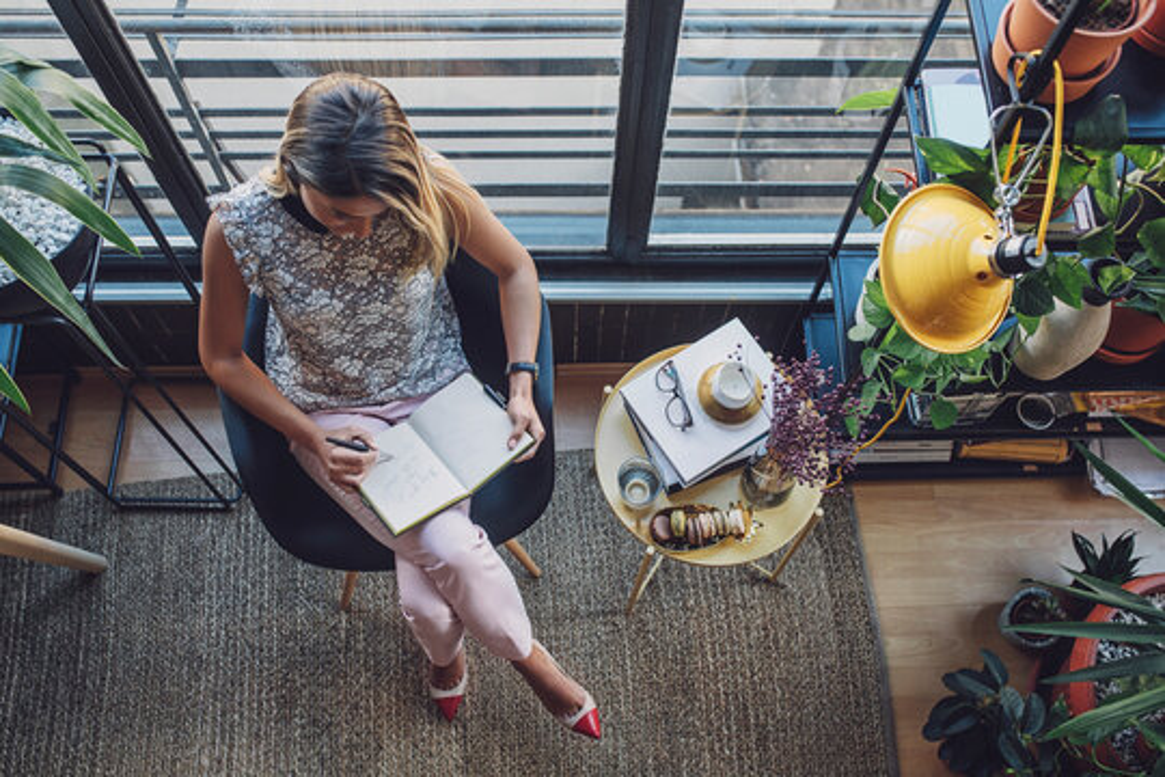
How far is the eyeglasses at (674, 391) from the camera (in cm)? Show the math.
Edge pixels: (663, 364), (684, 432)
Actual size ≈ 13.9 cm
Size in pixels = sqrt((684 - 663)^2 + (432 - 364)^2) = 71 px
Focal length ≈ 890 px
Depth = focal length * actual size / size in pixels = 890 * 13.9 / 71 = 174.2 cm
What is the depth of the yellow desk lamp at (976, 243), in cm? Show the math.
Edge pixels: (1064, 91), (878, 280)
Actual size ≈ 30.1 cm
Size in pixels = sqrt((1064 - 878)^2 + (280 - 91)^2) = 265 px
Depth = focal length * actual size / size in pixels = 890 * 30.1 / 265 = 101.1 cm
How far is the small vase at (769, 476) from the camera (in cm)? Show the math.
Edge pixels: (746, 463), (787, 499)
Actual size ≈ 10.5 cm
Size in pixels = sqrt((787 - 746)^2 + (499 - 463)^2) = 55 px
Depth = focal length * actual size / size in pixels = 890 * 10.5 / 55 = 169.9 cm
